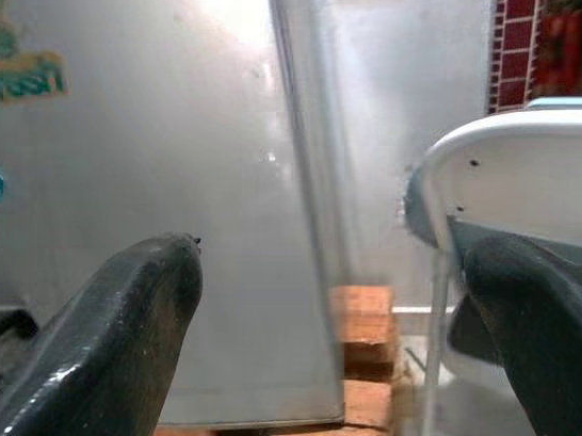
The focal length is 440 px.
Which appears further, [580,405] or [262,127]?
[262,127]

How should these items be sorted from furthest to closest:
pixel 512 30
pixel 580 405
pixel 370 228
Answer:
pixel 370 228, pixel 512 30, pixel 580 405

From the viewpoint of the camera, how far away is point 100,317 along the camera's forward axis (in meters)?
0.064

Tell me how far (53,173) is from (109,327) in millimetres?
540

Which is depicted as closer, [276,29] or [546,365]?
[546,365]

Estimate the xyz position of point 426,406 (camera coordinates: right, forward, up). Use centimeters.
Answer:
(21.9, 68.9, -30.5)

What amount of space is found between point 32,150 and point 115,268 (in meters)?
0.527

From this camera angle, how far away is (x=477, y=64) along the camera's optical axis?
2.683 feet

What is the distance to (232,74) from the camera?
18.00 inches

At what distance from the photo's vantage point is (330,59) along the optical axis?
34.14 inches

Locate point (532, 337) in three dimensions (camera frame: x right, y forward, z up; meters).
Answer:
(0.043, 0.076, -0.021)

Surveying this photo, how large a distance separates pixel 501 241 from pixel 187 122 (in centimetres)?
44.0

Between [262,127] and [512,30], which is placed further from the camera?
[512,30]

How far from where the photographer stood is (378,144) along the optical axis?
0.924 meters

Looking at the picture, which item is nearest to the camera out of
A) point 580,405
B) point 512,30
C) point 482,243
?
point 580,405

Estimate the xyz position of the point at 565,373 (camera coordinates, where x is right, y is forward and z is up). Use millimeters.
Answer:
(43, 66, -25)

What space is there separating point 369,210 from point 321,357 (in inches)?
17.22

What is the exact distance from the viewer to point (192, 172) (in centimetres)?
51.4

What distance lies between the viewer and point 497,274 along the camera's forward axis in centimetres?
8.7

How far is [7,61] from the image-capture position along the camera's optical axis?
47.4 cm

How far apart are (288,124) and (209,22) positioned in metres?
0.124

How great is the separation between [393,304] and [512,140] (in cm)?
79.0

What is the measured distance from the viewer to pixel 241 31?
0.438 metres
